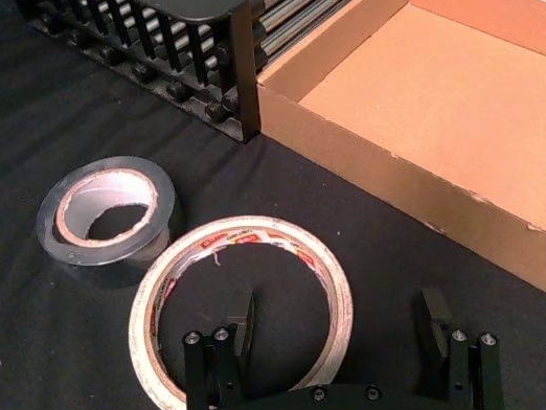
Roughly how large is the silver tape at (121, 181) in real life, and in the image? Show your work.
Real size ~ 6.0 cm
Opposite edges: (67, 269), (153, 163)
Size in pixels = sqrt((153 - 67)**2 + (269 - 163)**2) = 136 px
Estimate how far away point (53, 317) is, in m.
0.177
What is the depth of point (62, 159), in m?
0.233
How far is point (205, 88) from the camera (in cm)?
24.5
